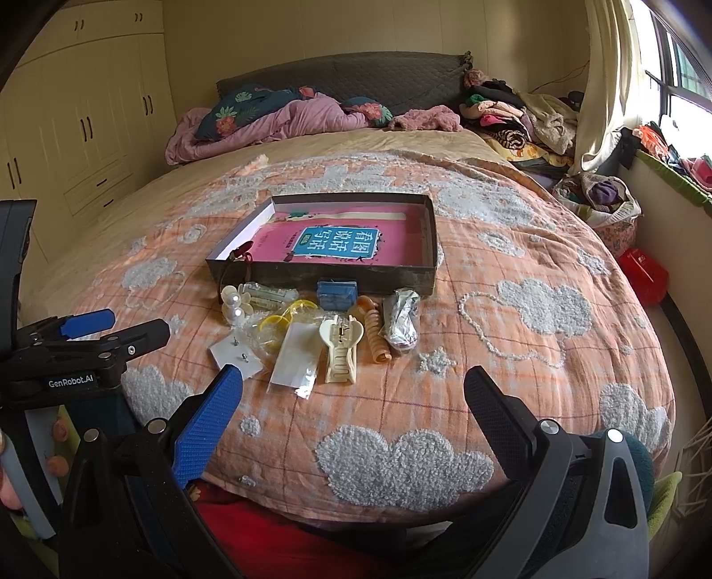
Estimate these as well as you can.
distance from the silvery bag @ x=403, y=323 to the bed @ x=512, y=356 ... 0.117m
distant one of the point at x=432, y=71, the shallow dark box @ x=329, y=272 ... the point at x=432, y=71
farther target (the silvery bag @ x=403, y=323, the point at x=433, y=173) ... the point at x=433, y=173
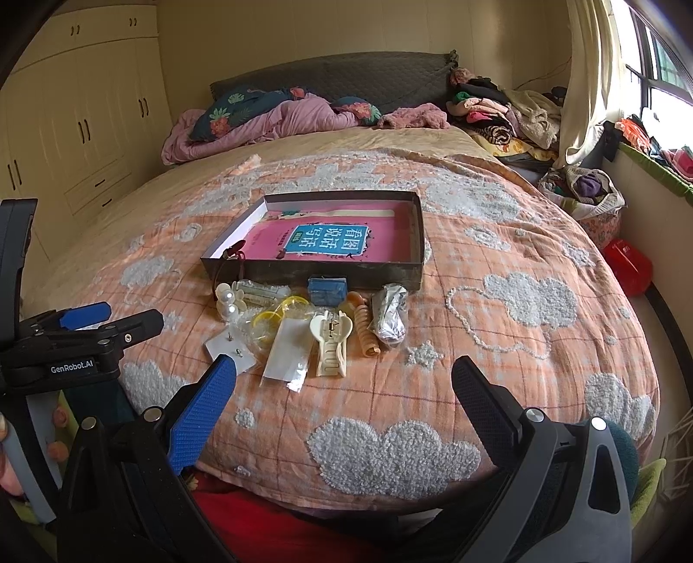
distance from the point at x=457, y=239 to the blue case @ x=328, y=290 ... 0.218m
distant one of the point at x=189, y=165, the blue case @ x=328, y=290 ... the point at x=189, y=165
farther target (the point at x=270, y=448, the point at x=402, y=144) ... the point at x=402, y=144
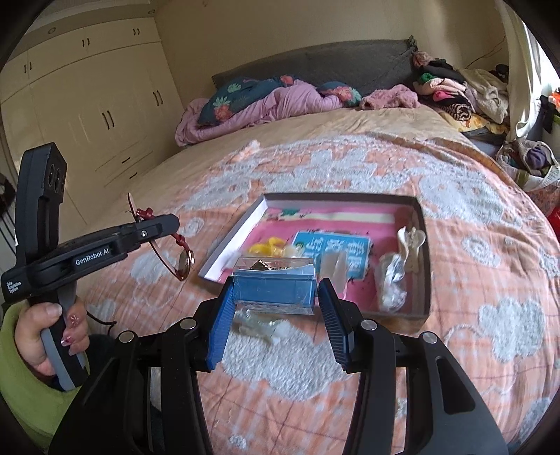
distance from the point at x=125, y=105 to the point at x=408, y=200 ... 2.695m
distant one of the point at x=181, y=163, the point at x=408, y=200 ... the point at x=181, y=163
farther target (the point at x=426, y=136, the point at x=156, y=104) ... the point at x=156, y=104
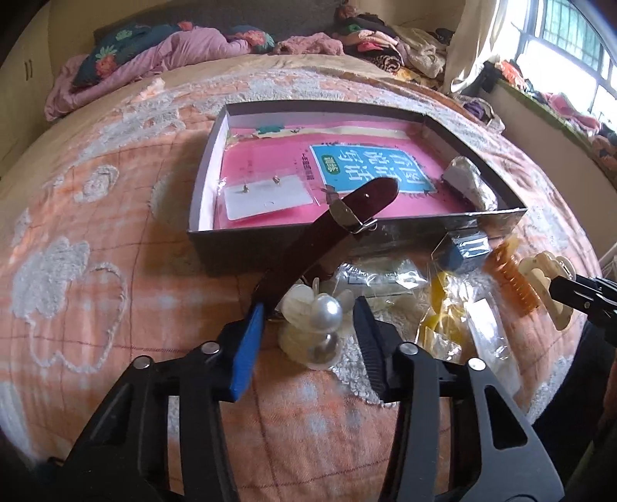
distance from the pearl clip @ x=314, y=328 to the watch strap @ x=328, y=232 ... 0.042m
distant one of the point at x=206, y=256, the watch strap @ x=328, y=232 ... the point at x=206, y=256
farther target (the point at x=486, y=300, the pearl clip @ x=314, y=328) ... the point at x=486, y=300
